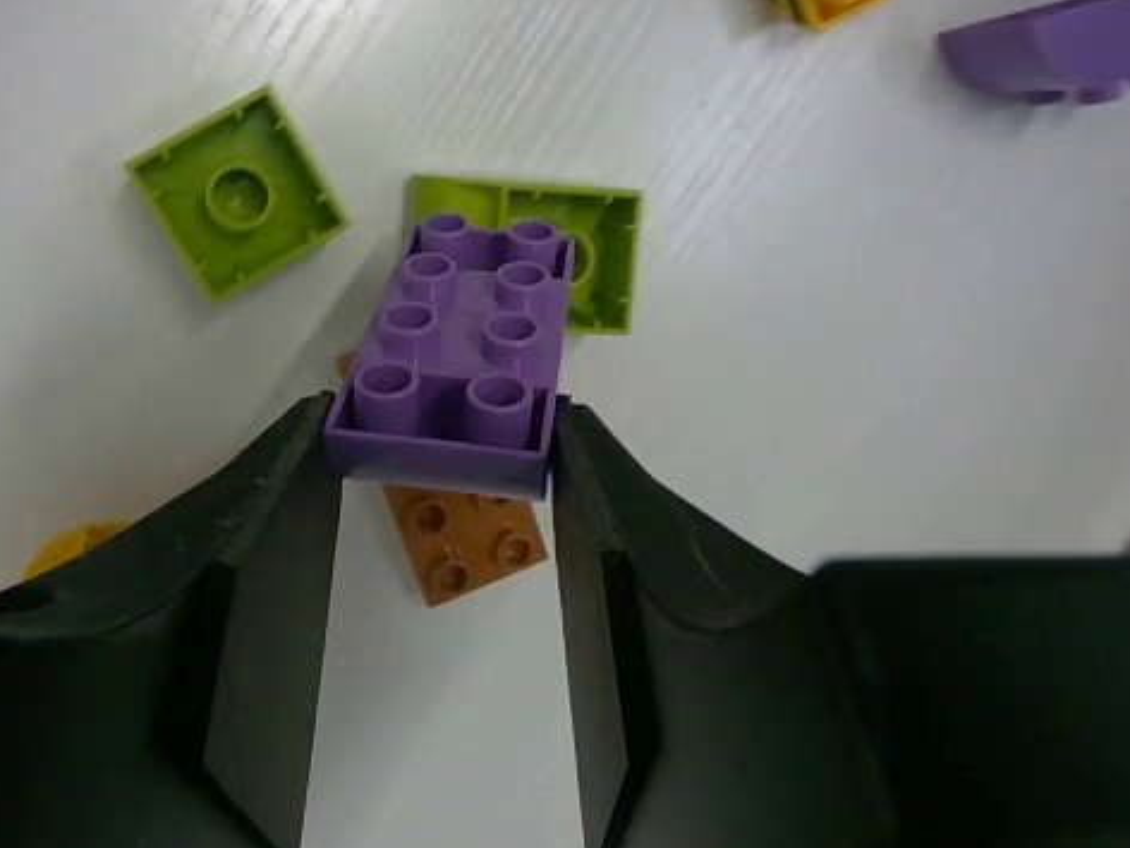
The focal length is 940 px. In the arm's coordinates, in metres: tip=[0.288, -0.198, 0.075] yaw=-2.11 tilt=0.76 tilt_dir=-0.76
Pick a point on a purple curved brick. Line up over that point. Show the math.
Purple curved brick: at (1097, 44)
Where the gripper would land: (445, 419)
Gap right in the picture: about 0.159 m
Gap up in the picture: about 0.068 m
Picture right, in the arm's axes = (cos(yaw), sin(yaw)) = (cos(-2.11), sin(-2.11)) = (-0.513, -0.858)
Picture up, in the arm's axes = (-sin(yaw), cos(yaw)) = (0.858, -0.513)
Move = gap right * picture right + gap up * picture up = 0.159 * (-0.513, -0.858) + 0.068 * (0.858, -0.513) = (-0.023, -0.171) m
New position = tip + move = (0.288, -0.198) + (-0.023, -0.171) = (0.265, -0.369) m
Distance to move = sqrt((-0.023)^2 + (-0.171)^2) = 0.173 m
Already lined up (within 0.02 m)? 0.173 >= 0.02, so no
